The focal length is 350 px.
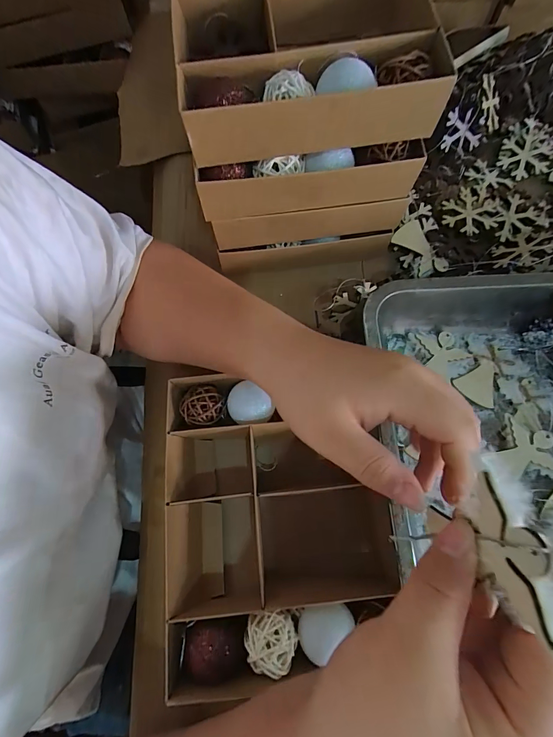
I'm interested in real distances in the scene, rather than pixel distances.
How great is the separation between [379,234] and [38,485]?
326 millimetres

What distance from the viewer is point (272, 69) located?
0.219 m

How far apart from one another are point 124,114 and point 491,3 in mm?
454

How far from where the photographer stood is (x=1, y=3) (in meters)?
0.429

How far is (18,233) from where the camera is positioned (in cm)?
19.3

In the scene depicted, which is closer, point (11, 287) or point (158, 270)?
point (11, 287)

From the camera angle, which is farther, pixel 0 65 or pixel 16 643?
pixel 0 65

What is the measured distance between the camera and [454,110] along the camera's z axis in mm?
352

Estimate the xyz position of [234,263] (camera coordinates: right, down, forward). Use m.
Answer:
(-0.040, -0.100, 0.334)

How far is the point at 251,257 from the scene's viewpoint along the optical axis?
0.322 m

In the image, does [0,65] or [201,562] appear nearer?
[201,562]

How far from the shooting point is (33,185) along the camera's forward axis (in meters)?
0.202

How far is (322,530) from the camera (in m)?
0.270

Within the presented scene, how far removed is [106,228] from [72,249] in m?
0.044

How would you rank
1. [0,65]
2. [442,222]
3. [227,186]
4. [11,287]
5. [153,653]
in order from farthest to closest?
[0,65]
[442,222]
[153,653]
[227,186]
[11,287]

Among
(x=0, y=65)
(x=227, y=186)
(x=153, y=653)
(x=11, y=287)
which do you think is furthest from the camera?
(x=0, y=65)

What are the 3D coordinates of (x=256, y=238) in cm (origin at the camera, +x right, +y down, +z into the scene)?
(-1.7, -11.3, 30.5)

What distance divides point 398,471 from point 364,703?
0.084 m

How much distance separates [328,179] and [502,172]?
0.271m

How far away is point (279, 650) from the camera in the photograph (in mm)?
218

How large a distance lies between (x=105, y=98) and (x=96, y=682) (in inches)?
28.16

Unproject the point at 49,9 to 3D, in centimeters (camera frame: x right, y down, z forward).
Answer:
(-28.6, -45.1, 44.1)

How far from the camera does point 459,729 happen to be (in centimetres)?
11.2
